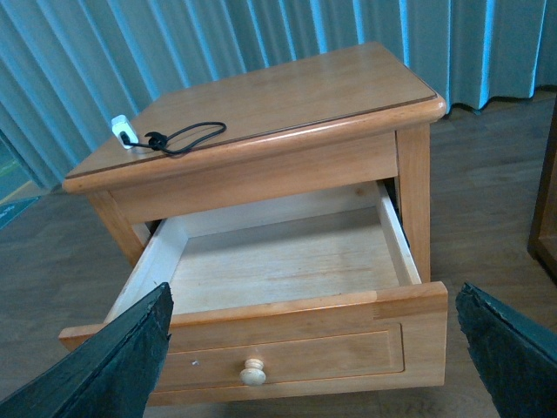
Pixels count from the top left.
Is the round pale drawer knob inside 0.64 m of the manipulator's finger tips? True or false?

true

